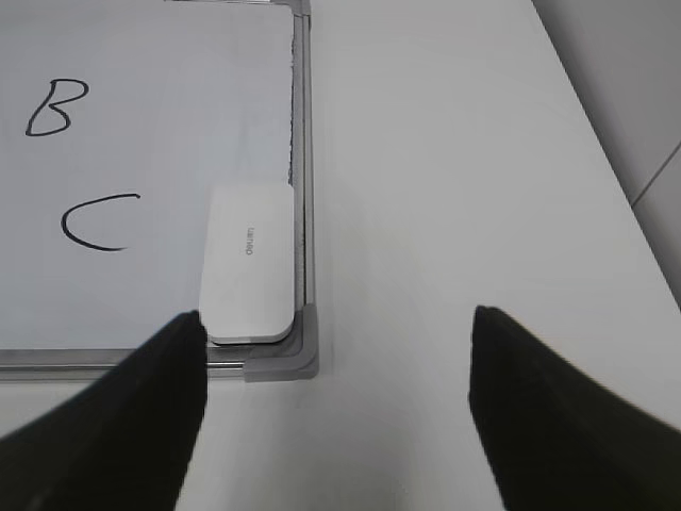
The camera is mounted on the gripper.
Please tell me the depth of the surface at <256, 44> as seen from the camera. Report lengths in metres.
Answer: 0.535 metres
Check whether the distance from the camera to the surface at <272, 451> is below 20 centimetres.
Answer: no
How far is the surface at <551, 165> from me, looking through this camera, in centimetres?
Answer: 46.5 centimetres
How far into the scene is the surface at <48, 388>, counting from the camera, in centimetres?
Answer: 32.3 centimetres
